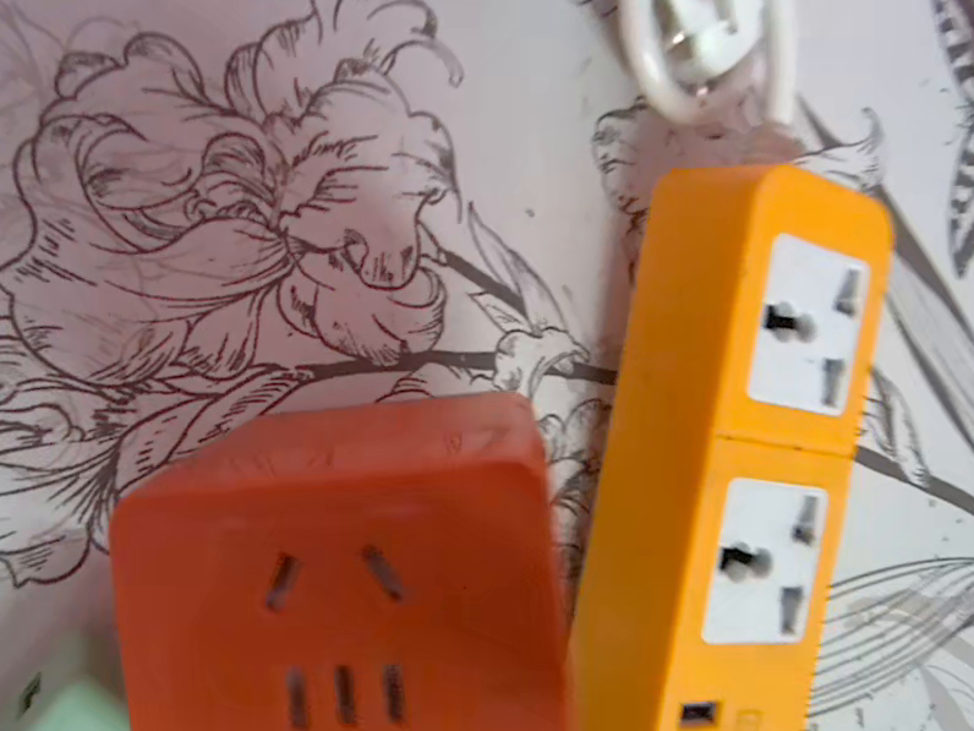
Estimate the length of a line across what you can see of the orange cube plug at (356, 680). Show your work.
True size ~ 5.3 cm
Endpoints: (130, 702), (566, 660)
Size in pixels = sqrt((566 - 130)**2 + (702 - 660)**2) = 438 px
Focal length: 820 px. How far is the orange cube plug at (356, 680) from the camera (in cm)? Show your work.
Distance = focal length * true size / size in pixels = 820 * 5.3 / 438 = 9.9 cm
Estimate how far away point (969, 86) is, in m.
0.27
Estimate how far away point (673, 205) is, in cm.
18.8
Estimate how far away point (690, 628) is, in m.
0.17
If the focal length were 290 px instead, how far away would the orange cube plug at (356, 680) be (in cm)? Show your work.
Distance = focal length * true size / size in pixels = 290 * 5.3 / 438 = 3.5 cm
